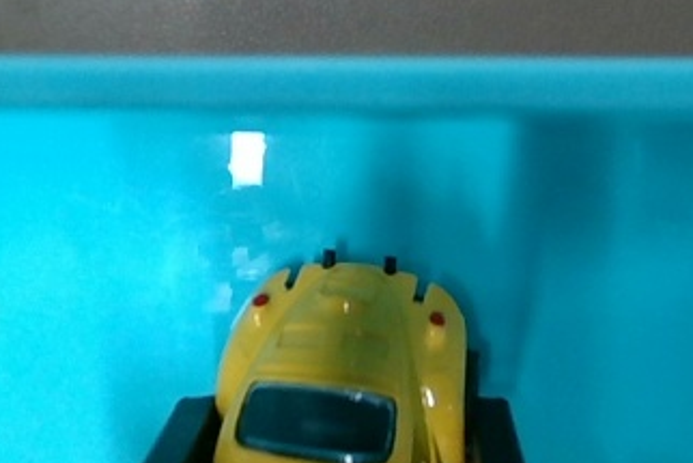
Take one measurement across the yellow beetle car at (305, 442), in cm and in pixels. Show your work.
True size ≈ 4.2 cm
Edge pixels: (218, 442), (463, 442)
Size in pixels = 463 - 218 = 245 px
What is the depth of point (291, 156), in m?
0.17
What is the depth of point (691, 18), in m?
0.17
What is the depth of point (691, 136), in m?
0.17
